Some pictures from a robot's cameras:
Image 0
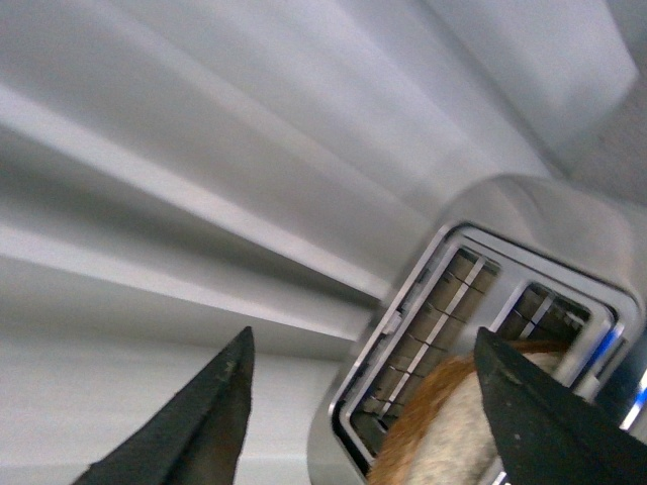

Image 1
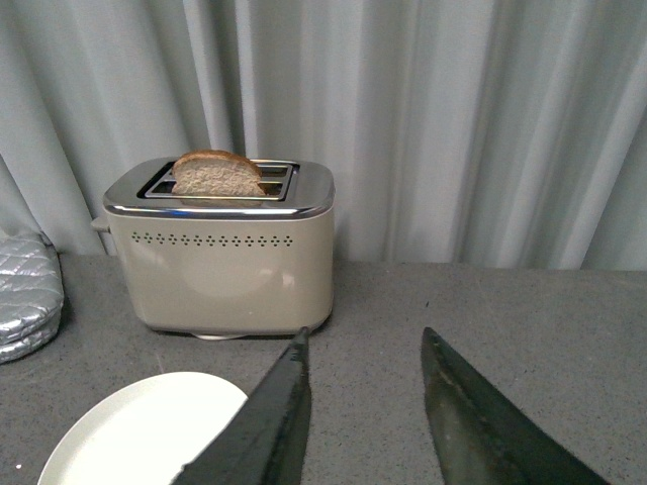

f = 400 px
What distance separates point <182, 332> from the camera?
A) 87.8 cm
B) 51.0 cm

B) 51.0 cm

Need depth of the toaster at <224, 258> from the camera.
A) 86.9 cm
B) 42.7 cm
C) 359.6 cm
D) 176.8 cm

B) 42.7 cm

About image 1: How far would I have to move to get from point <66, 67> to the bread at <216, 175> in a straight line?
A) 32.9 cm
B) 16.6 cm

A) 32.9 cm

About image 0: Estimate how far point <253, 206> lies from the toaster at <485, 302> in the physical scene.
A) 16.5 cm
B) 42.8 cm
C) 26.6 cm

A) 16.5 cm

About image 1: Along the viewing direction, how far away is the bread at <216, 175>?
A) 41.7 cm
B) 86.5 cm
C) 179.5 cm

A) 41.7 cm

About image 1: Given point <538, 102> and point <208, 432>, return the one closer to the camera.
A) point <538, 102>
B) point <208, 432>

B) point <208, 432>

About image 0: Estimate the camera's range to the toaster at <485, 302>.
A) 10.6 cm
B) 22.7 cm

B) 22.7 cm

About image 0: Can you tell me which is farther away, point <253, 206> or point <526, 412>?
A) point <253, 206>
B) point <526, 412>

A) point <253, 206>

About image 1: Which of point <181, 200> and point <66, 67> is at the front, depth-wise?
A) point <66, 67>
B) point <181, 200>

B) point <181, 200>

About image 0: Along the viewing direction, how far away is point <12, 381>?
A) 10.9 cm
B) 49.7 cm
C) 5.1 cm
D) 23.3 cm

D) 23.3 cm

